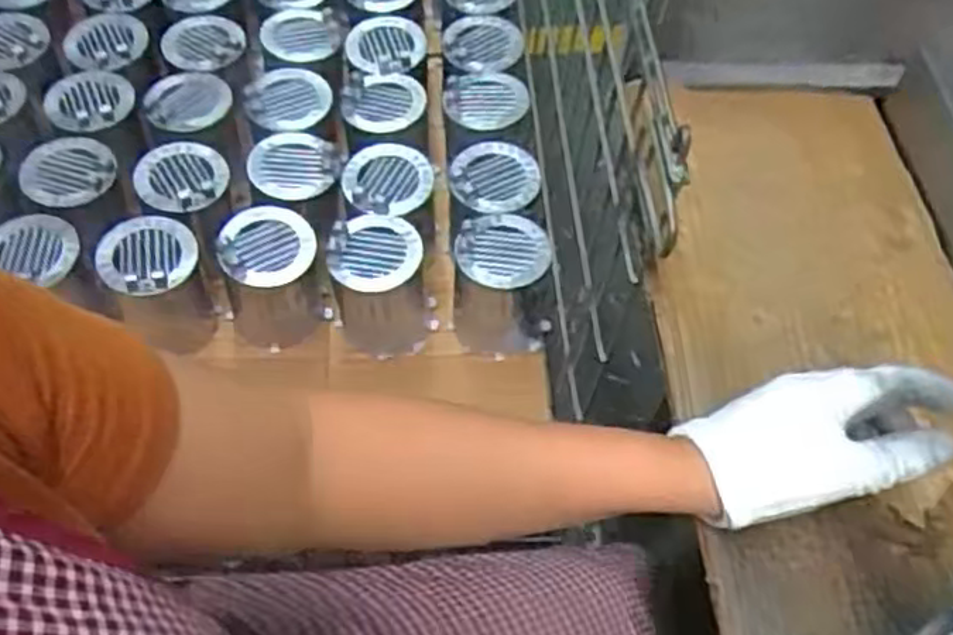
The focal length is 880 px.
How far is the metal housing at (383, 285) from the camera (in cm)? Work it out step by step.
Opposite edges: (377, 214), (377, 356)
Real size ≈ 13.8 cm
Size in pixels = 356 − 214 = 142 px
Depth = focal length × real size ÷ size in pixels = 880 × 13.8 ÷ 142 = 85.5 cm
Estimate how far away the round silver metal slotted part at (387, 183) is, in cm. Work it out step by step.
Opposite edges: (340, 179), (434, 179)
Real size ≈ 9.1 cm
Size in pixels = 434 − 340 = 94 px
Depth = focal length × real size ÷ size in pixels = 880 × 9.1 ÷ 94 = 85.2 cm
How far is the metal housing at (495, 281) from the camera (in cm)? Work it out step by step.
Opposite edges: (502, 214), (502, 354)
Real size ≈ 13.5 cm
Size in pixels = 354 − 214 = 140 px
Depth = focal length × real size ÷ size in pixels = 880 × 13.5 ÷ 140 = 84.9 cm
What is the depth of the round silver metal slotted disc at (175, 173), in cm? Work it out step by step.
Opposite edges: (132, 176), (230, 176)
Real size ≈ 9.3 cm
Size in pixels = 230 − 132 = 98 px
Depth = focal length × real size ÷ size in pixels = 880 × 9.3 ÷ 98 = 83.5 cm
